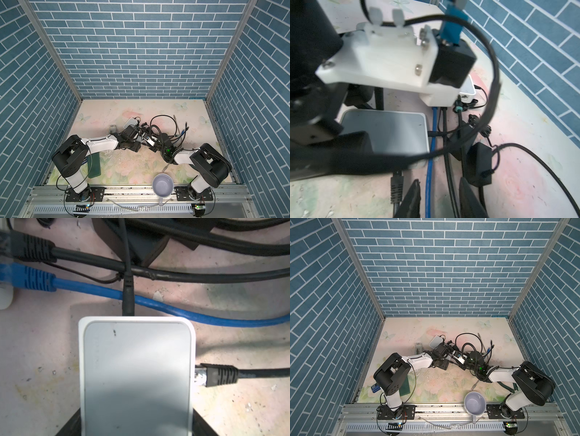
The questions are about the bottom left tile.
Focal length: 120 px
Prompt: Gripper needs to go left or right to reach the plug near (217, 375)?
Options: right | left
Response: right

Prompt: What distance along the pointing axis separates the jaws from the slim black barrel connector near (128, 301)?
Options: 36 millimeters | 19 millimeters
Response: 19 millimeters

